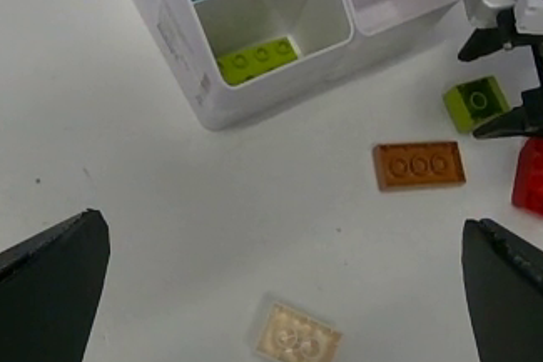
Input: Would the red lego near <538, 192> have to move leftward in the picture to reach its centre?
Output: yes
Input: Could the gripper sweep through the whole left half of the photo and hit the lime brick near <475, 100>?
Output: no
